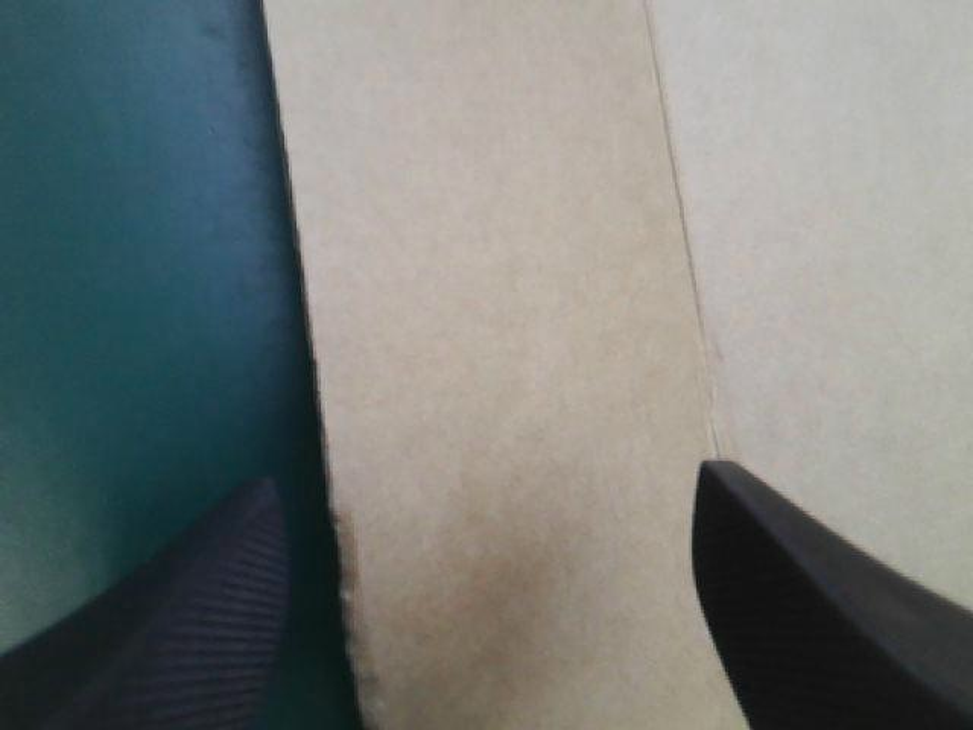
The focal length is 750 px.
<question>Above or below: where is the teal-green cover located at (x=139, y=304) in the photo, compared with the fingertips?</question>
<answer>above</answer>
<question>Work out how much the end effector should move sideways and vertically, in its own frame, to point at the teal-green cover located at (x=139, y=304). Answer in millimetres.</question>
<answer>left: 67 millimetres; up: 24 millimetres</answer>
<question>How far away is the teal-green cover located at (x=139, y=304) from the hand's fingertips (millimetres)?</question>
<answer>approx. 81 millimetres</answer>
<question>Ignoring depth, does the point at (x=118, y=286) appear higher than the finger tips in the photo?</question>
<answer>yes</answer>
